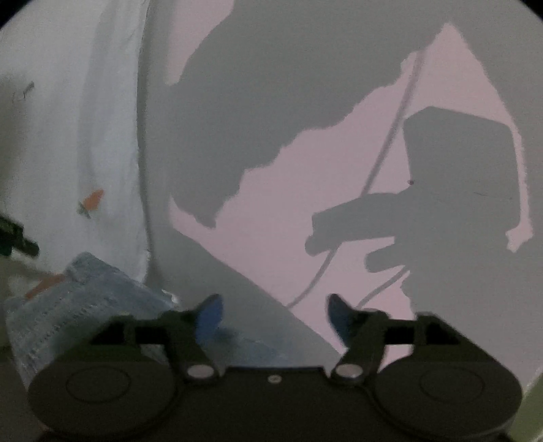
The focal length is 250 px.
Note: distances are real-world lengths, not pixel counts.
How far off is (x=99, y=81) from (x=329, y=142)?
391mm

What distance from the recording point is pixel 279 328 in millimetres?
324

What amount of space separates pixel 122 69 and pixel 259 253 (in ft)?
1.301

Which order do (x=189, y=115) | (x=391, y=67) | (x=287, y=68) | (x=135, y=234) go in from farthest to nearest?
(x=135, y=234), (x=189, y=115), (x=287, y=68), (x=391, y=67)

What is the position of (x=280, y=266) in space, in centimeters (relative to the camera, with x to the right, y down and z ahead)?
(0.2, 3.9, 29.1)

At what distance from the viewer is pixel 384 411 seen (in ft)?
0.130

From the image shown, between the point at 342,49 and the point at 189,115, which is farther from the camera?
the point at 189,115

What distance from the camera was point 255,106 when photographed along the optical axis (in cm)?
24.1

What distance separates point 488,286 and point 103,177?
0.551m

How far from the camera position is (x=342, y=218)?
23.2 cm

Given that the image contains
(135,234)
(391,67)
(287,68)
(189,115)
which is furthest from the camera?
(135,234)

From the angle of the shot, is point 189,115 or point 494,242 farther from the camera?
point 189,115

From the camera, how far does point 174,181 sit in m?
0.356

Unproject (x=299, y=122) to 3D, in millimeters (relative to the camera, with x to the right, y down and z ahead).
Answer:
(20, -103, 221)

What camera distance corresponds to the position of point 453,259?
0.186 meters

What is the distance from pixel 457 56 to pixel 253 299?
1.181ft

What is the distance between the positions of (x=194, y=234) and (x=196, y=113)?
17.4cm

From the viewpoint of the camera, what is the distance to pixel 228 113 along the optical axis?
10.35 inches

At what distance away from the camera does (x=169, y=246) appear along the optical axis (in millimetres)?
411

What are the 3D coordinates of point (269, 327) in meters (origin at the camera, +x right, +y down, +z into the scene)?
(-0.013, 0.132, 0.334)

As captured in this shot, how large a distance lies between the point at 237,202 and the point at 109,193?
0.859 ft

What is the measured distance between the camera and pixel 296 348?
0.318 m

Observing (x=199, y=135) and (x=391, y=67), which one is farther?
(x=199, y=135)
